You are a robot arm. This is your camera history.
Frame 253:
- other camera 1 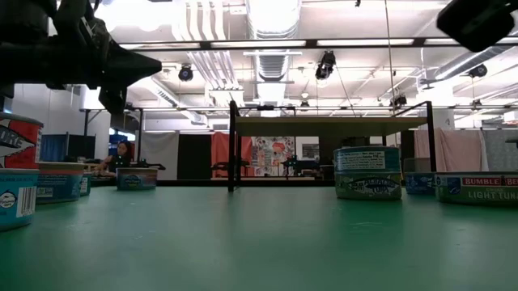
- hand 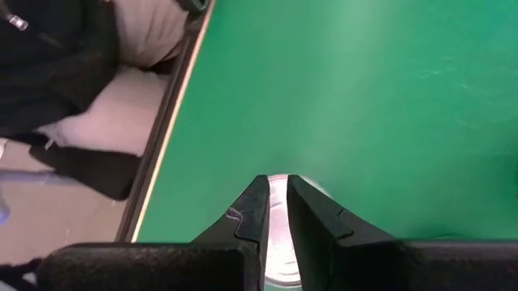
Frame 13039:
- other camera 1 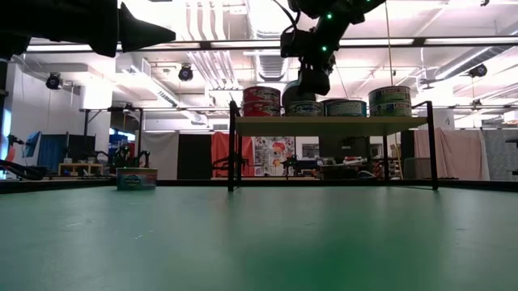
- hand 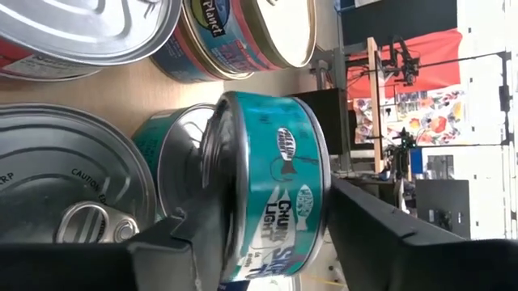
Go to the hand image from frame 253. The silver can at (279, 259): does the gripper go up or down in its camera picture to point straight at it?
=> down
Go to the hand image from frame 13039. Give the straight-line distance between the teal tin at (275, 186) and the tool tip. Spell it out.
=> two centimetres
